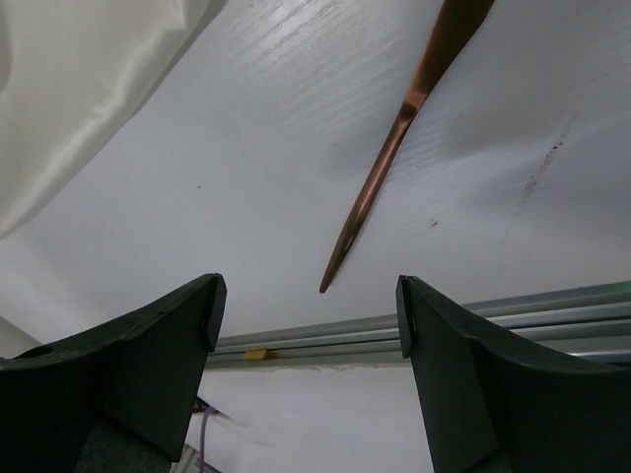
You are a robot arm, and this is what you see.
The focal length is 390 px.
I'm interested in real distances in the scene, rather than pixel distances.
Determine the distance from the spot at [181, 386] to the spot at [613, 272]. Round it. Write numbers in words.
seven inches
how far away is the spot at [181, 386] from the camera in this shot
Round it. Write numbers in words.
four inches
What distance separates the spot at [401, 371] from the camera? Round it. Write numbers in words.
eleven inches
